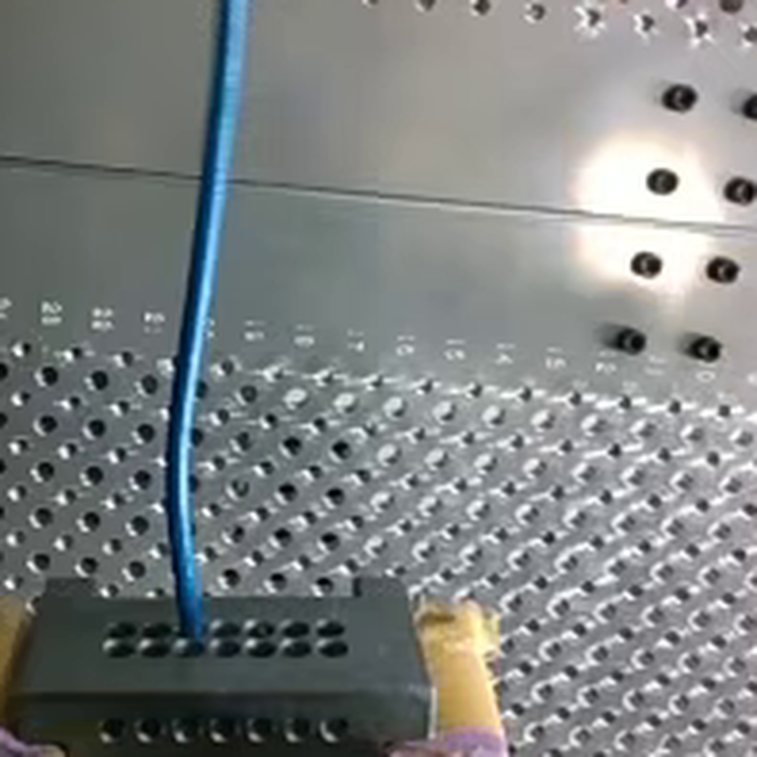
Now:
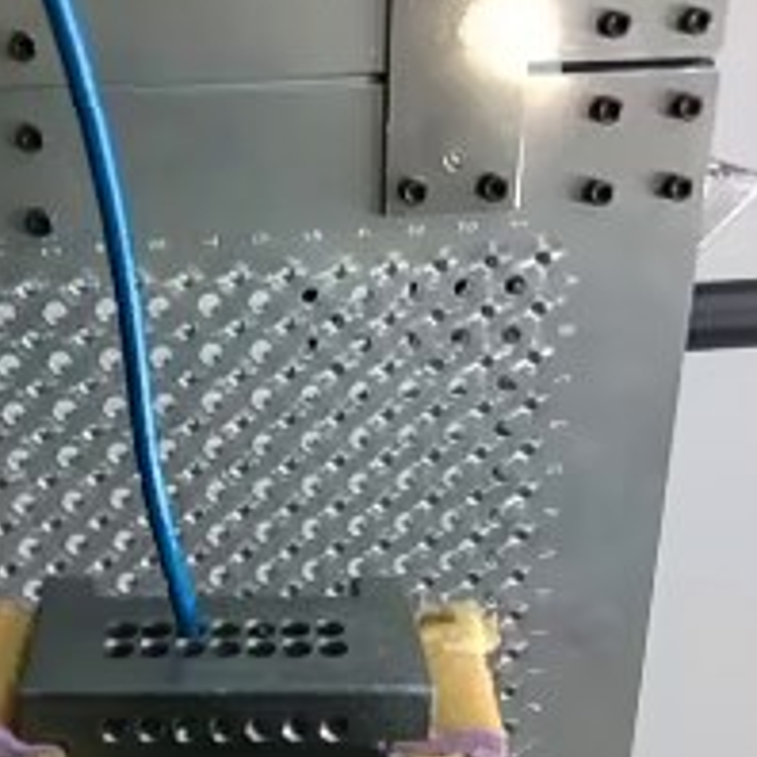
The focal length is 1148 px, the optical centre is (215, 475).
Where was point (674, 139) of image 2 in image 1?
out of view
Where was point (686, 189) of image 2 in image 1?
out of view
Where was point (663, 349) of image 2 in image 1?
out of view
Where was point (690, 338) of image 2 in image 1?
out of view
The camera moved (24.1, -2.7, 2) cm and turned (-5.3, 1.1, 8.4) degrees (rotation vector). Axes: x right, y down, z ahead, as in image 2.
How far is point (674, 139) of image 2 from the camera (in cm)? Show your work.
Same point in image 1: out of view, so can't triangulate
Estimated depth ≈ 43.9 cm
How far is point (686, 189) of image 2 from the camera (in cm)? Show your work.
Same point in image 1: out of view, so can't triangulate
Estimated depth ≈ 44.6 cm
